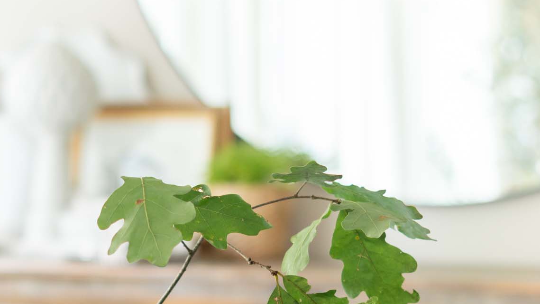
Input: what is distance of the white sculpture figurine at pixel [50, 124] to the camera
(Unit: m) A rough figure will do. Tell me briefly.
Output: Around 2.9 metres.
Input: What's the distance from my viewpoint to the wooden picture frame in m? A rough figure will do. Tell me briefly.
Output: About 3.0 metres from the camera.
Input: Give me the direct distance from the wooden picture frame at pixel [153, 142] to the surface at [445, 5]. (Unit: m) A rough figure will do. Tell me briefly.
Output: roughly 0.6 metres
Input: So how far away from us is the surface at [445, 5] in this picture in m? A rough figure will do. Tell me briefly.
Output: Roughly 2.8 metres from the viewpoint.
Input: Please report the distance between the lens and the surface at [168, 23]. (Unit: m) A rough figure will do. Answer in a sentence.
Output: Its depth is about 3.0 metres.
